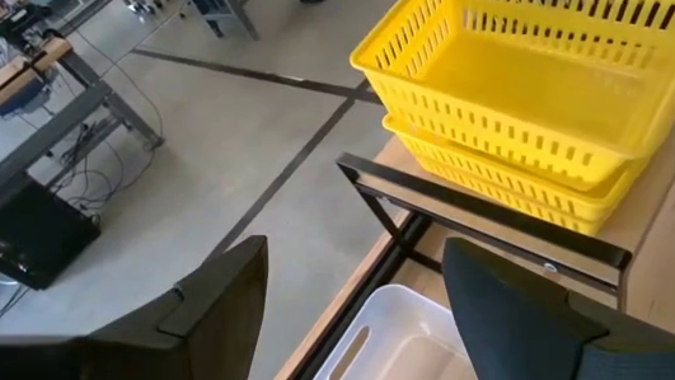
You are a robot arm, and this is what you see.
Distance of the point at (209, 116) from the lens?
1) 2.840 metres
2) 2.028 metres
1)
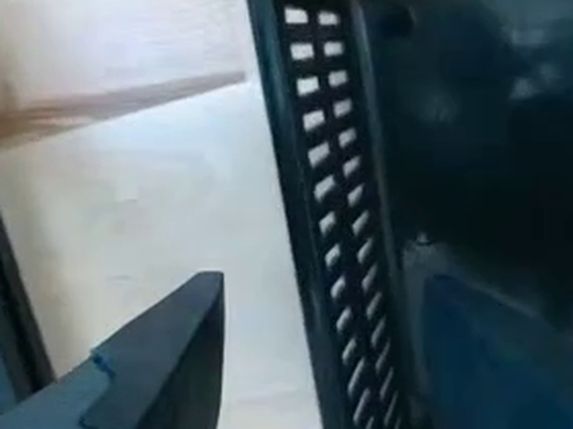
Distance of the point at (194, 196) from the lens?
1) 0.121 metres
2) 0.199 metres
2)
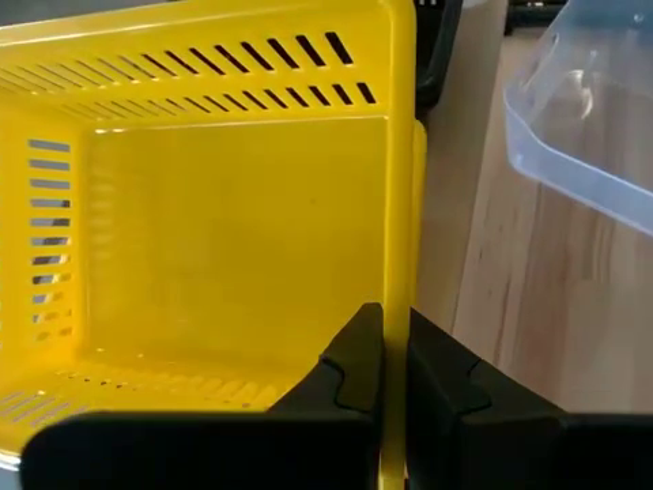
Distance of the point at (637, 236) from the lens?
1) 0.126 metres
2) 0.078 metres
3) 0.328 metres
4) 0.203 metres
3)
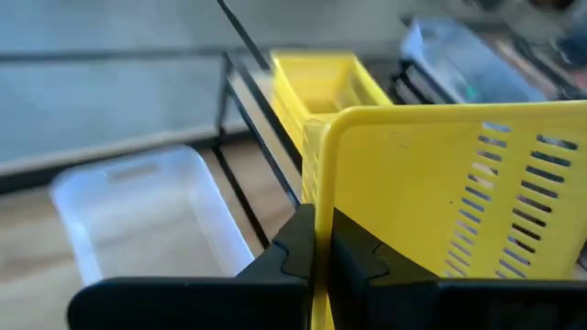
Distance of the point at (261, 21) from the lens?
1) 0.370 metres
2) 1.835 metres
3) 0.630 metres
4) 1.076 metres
2)
